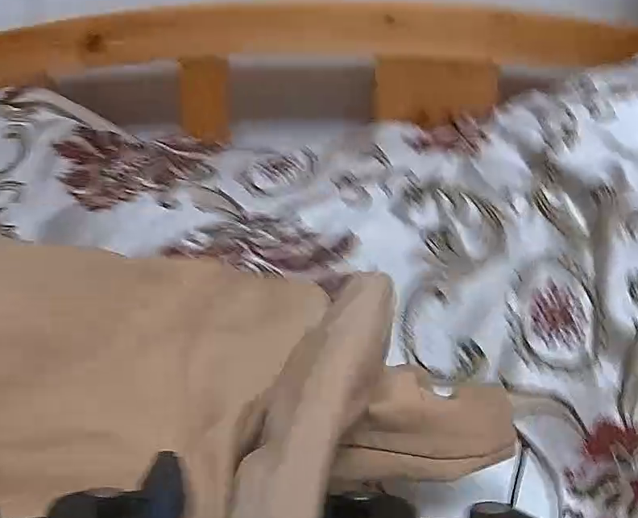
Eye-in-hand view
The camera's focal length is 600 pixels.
Question: What's the depth to point (277,257), in inches? No need to be exact.
Answer: 13 inches

Question: How big is the depth gap between point (6,161) and point (553,261), in inches? No need to be exact.
Answer: 6 inches

Question: Could you work out the distance between point (553,261) and point (209,40), in inches? No need to be exact.
Answer: 14 inches

Question: Estimate depth: point (587,416). In inches, please. No need to be exact.
Answer: 10 inches

